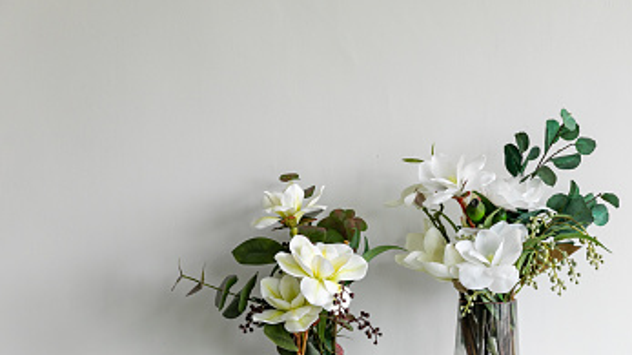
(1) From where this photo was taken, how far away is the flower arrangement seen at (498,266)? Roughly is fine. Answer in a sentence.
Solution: From where the picture was taken, the flower arrangement seen at (498,266) is about 8 feet away.
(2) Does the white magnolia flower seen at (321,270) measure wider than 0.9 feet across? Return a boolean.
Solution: false
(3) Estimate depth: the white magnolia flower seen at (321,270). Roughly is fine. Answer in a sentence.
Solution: The distance between the lens and the white magnolia flower seen at (321,270) is 8 feet.
